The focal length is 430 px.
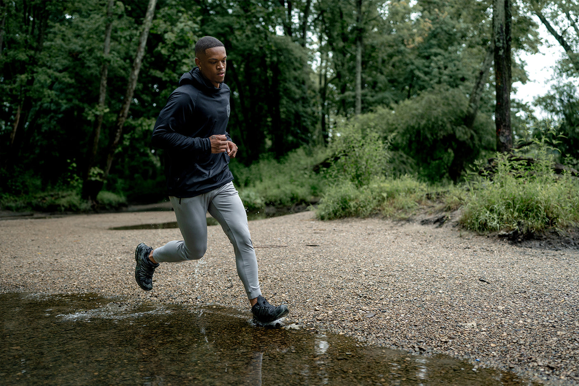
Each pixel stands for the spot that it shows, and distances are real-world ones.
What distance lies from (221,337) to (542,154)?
6799 millimetres

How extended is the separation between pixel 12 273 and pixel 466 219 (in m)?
6.66

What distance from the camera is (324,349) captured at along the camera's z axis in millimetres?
2947

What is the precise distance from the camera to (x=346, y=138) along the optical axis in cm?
1116

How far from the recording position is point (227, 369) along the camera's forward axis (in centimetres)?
262

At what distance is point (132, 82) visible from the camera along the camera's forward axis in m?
15.5

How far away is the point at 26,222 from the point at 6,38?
987cm

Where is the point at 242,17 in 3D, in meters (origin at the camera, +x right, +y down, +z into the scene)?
(-2.09, -7.86, 19.20)

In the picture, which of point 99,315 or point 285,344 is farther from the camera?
point 99,315

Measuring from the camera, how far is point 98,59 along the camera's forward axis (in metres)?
17.4

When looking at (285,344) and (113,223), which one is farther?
(113,223)

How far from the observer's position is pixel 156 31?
612 inches

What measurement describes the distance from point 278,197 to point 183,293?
11.5m

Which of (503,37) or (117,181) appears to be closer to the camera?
(503,37)

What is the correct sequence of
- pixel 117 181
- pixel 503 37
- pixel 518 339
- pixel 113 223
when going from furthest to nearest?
1. pixel 117 181
2. pixel 113 223
3. pixel 503 37
4. pixel 518 339

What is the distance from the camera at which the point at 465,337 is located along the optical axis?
306 cm

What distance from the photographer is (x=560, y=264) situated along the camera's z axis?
16.5 feet

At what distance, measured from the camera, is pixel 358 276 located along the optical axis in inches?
183

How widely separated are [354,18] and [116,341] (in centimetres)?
2533

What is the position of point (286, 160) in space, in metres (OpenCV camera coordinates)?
(-0.13, -1.59, 20.86)

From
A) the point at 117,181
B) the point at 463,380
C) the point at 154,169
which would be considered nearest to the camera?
the point at 463,380

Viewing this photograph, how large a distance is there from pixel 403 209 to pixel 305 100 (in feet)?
52.8

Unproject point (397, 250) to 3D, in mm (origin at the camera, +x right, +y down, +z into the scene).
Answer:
(1497, 801, 5914)
